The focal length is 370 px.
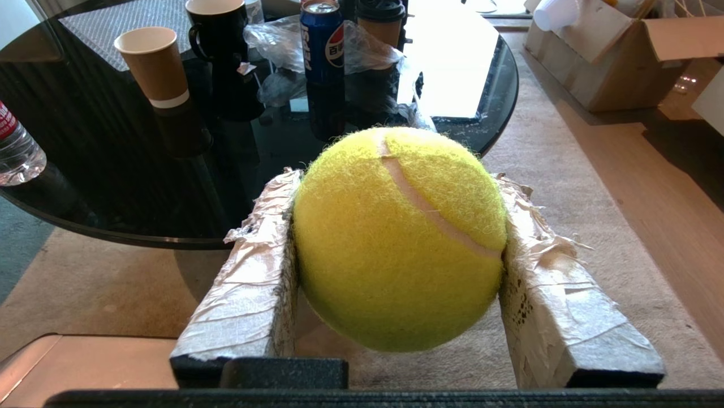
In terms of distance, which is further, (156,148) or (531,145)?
(531,145)

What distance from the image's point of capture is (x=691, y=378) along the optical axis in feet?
2.390

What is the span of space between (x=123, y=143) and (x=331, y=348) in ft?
1.740

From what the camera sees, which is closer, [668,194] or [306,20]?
[306,20]

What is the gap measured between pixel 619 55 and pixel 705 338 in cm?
87.5

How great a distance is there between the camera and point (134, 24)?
0.743 m

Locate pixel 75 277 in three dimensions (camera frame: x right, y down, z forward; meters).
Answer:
(-0.676, 0.168, 0.852)

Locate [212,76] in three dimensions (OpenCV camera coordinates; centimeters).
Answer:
(-25.6, -22.2, 62.0)

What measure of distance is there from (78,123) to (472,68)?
2.111 ft

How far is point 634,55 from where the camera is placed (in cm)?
116.9

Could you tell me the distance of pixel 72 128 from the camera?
0.519 metres

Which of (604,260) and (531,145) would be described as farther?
(531,145)

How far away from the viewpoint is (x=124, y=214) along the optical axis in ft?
1.374

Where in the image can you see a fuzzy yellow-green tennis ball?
(395, 244)

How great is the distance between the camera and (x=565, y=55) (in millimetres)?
1397

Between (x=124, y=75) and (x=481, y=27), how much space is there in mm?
707

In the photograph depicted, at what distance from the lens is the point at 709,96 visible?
1112 millimetres

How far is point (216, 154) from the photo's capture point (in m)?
0.491
